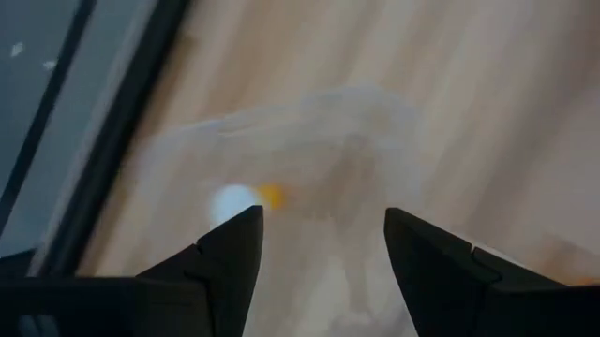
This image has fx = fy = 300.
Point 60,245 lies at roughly 0.227 m from the camera.
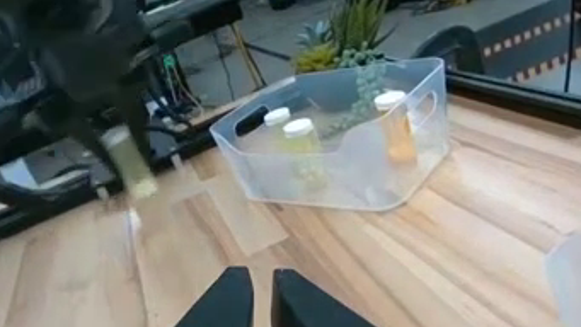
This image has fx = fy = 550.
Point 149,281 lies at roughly 0.473 m from the camera.
